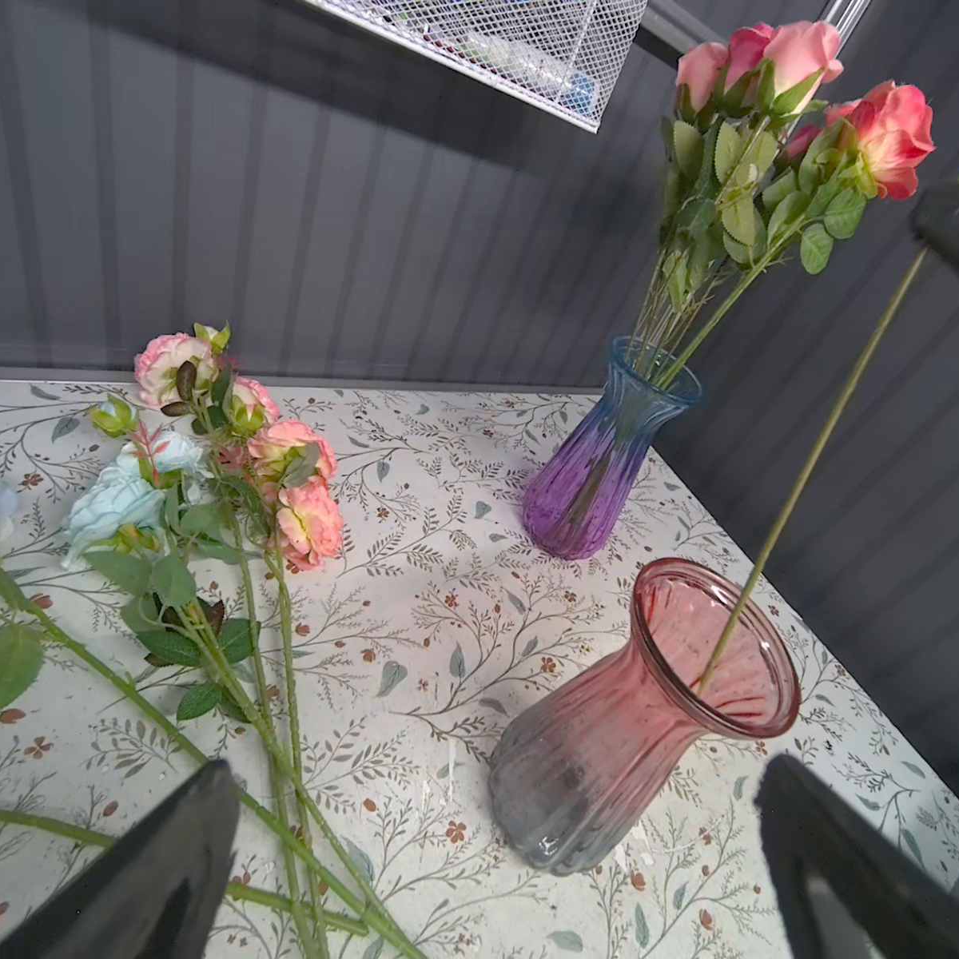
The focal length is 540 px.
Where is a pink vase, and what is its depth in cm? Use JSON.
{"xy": [585, 757], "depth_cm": 31.8}
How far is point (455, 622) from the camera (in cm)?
49.5
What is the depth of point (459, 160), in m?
0.59
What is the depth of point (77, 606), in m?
0.38
